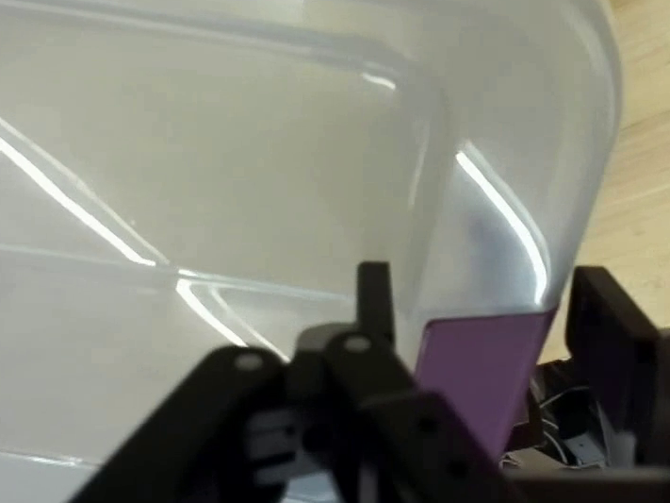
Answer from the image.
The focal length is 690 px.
Report the depth value at point (598, 296). 15.4 centimetres
Which has the larger depth value, point (309, 372) or point (601, 196)? Point (601, 196)
Estimate depth: point (664, 492). 9.1 centimetres
